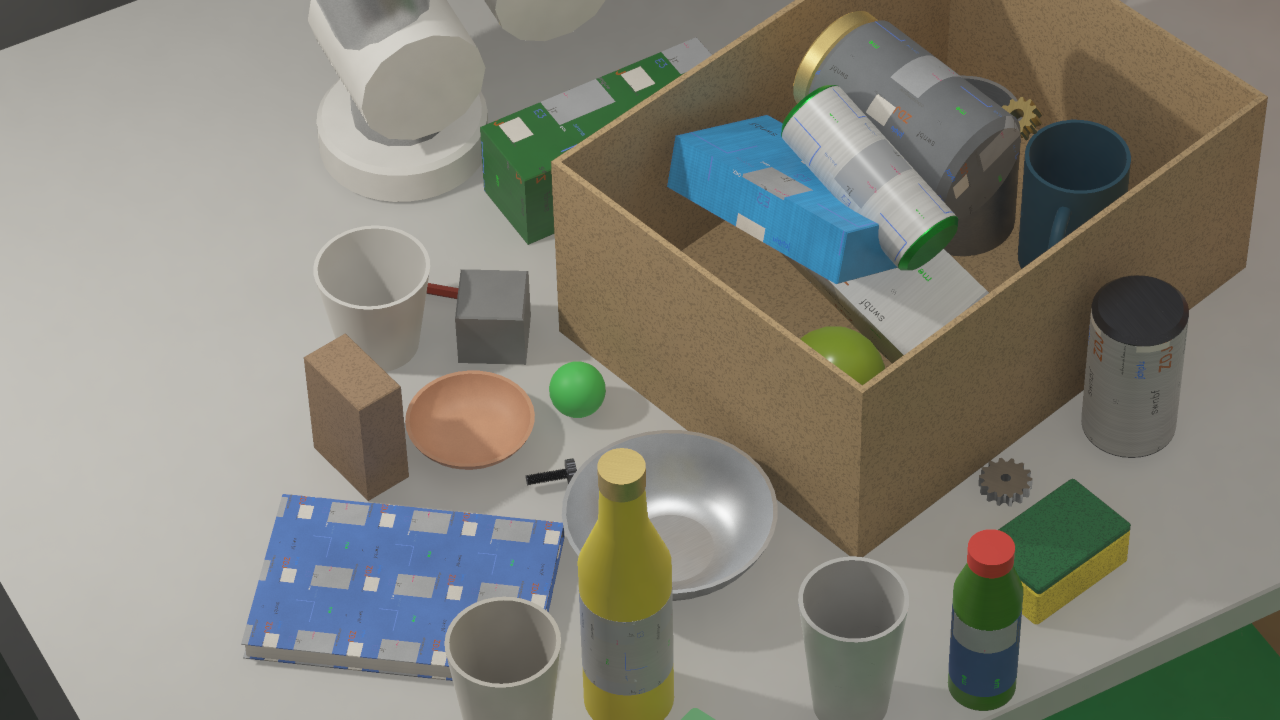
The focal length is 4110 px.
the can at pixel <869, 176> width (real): 0.05m
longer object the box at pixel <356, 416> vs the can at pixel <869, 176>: The can
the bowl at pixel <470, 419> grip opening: 0.09m
